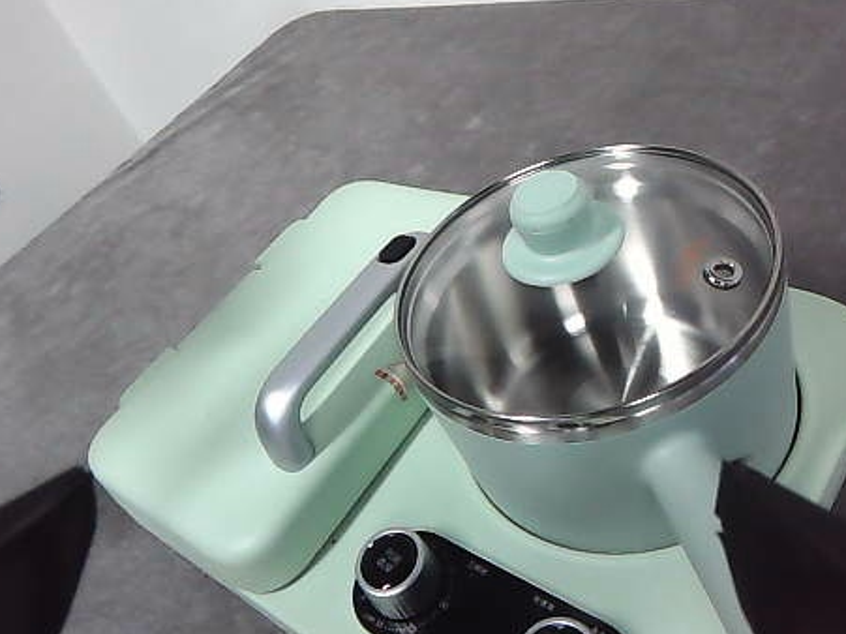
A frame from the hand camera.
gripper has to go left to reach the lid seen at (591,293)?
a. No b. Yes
a.
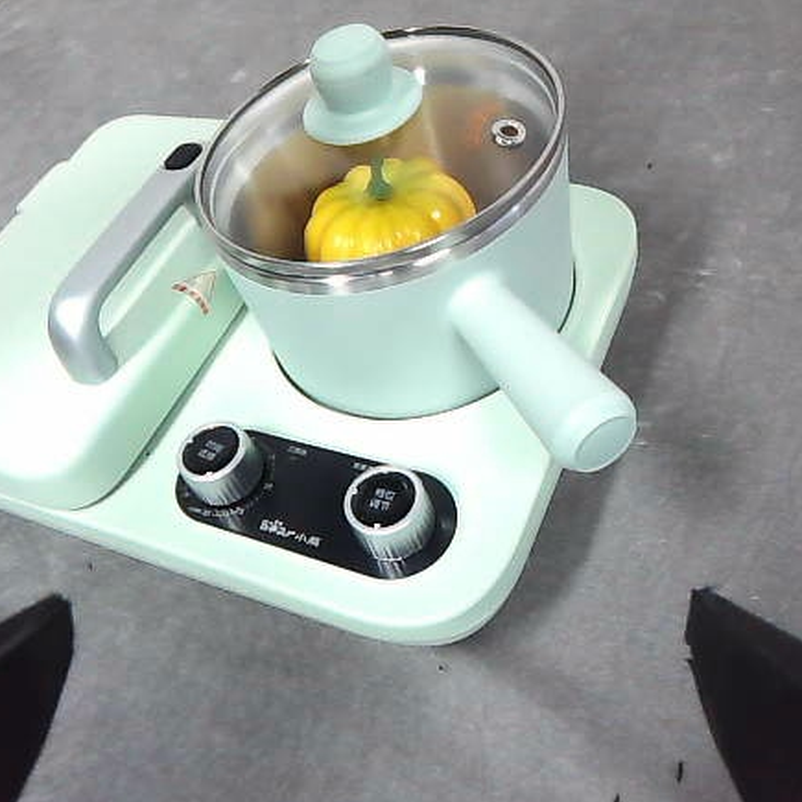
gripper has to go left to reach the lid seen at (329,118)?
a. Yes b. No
a.
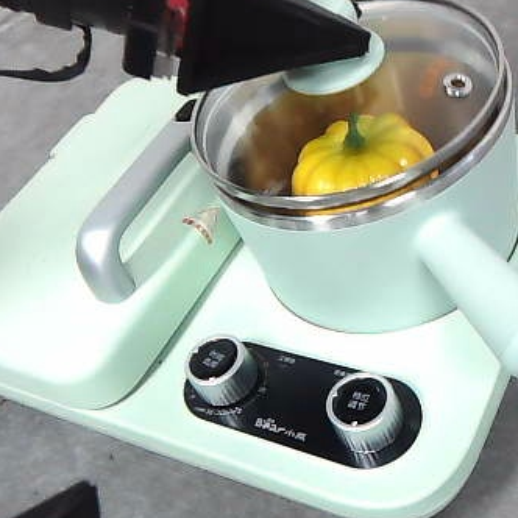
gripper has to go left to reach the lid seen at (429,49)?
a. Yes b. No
b.
